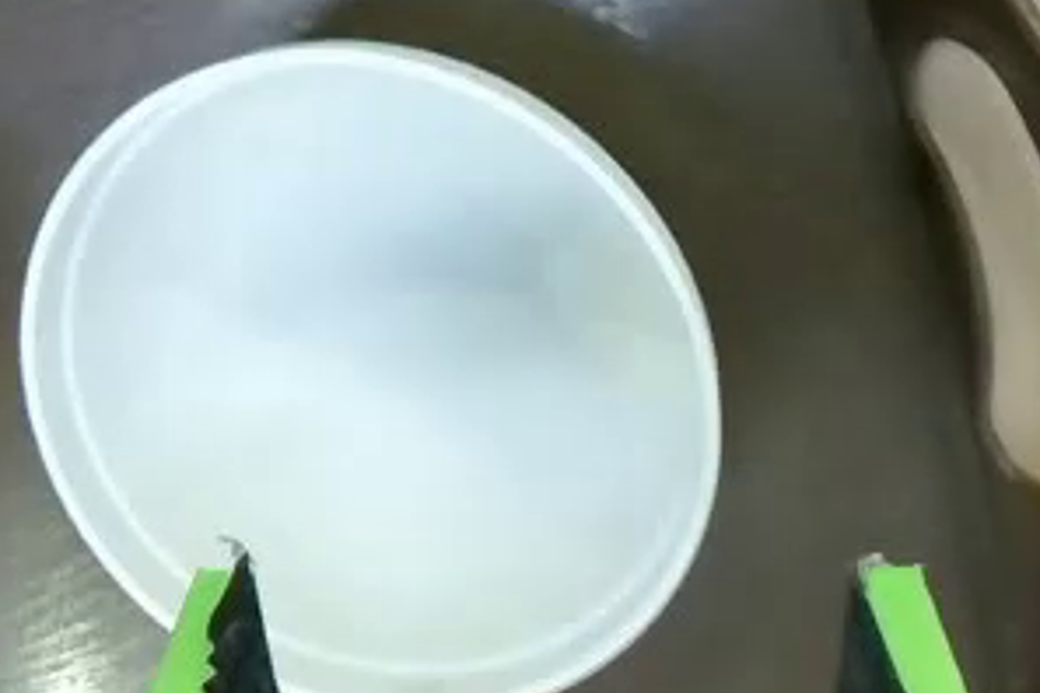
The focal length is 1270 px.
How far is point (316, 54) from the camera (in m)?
0.176
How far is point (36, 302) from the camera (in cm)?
19.6
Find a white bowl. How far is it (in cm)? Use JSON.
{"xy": [362, 320], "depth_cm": 23.8}
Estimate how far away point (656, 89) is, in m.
0.224
